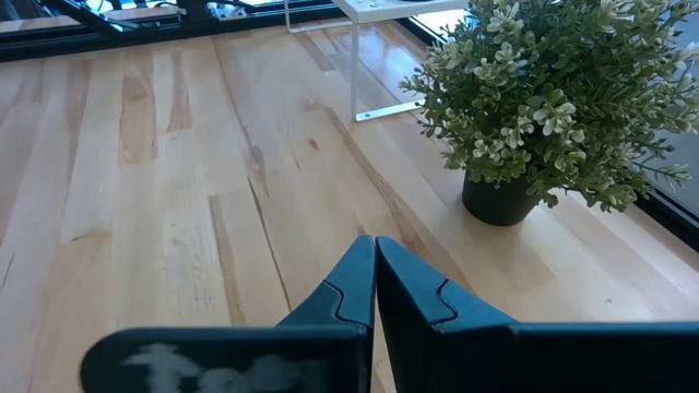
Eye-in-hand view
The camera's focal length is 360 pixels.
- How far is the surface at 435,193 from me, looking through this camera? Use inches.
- Depth: 14.6 in.
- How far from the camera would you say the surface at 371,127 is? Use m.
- 0.449 m, roughly.
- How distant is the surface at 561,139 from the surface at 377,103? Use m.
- That's roughly 0.314 m.
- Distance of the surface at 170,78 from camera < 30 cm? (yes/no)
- No
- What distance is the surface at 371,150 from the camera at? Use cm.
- About 41.7 cm from the camera.
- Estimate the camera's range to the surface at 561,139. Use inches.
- I'd estimate 7.9 in.
